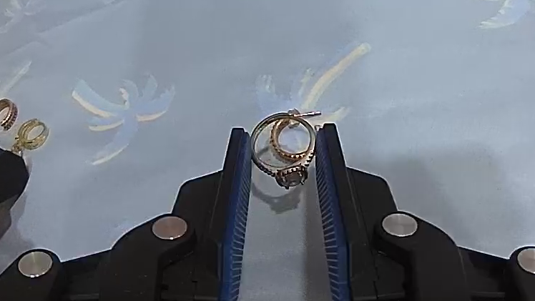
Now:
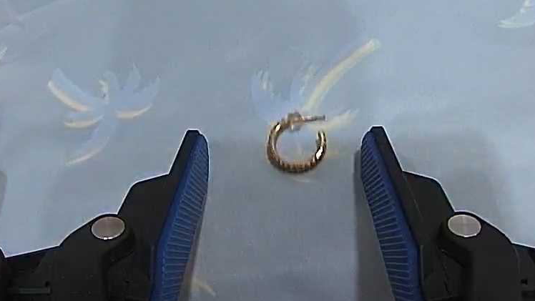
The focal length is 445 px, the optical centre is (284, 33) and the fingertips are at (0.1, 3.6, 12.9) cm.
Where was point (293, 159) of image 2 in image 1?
[294, 151]
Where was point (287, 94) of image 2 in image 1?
[288, 94]
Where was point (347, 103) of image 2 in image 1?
[341, 101]
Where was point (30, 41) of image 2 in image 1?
[53, 55]
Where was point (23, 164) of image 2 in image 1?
[51, 167]
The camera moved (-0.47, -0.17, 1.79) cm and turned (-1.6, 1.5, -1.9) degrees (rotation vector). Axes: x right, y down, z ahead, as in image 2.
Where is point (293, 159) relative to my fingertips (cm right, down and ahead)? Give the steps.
Match in image 1: (294, 151)
Lens distortion: small
Corrected for the turn = (294, 151) rotated by (1.6, -1.5, 1.9) degrees = (279, 138)
Disparity in y = 138 - 159 = -21 px
Pixels from centre = 138 - 33 = 105 px
Depth = (focal length * move down - pixels from centre * move ahead) / disparity = (445 * (-0.17) - 105 * 1.79) / (-21) = (-75.65 - 187.95) / (-21) = -263.6 / (-21) = 12.6 cm
Right of the camera = (x - centre x) * depth / focal length = (293 - 284) * 12.6 / 445 = 0.3 cm
Down from the camera = (y - centre y) * depth / focal length = (159 - 33) * 12.6 / 445 = 3.6 cm
Offset = (right, down, depth) - fingertips = (0.3, 3.6, 12.6) - (0.1, 3.6, 12.9) = (0.2, 0.0, -0.3) cm
Between the fingers? yes
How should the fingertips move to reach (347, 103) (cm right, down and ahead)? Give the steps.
Match in image 1: (341, 101)
Lens distortion: small
Corrected for the turn = (341, 101) rotated by (1.6, -1.5, 1.9) degrees = (327, 90)
Disparity in x = 327 - 347 = -20 px
Pixels from centre = 327 - 284 = 43 px
Depth = (focal length * move right - pixels from centre * move ahead) / disparity = (445 * (-0.47) - 43 * 1.79) / (-20) = (-209.15 - 76.97) / (-20) = -286.12 / (-20) = 14.3 cm
Right of the camera = (x - centre x) * depth / focal length = (347 - 284) * 14.3 / 445 = 2.0 cm
Down from the camera = (y - centre y) * depth / focal length = (103 - 33) * 14.3 / 445 = 2.2 cm
Offset = (right, down, depth) - fingertips = (2.0, 2.2, 14.3) - (0.1, 3.6, 12.9) = (1.9, -1.4, 1.4) cm
Between the fingers? no
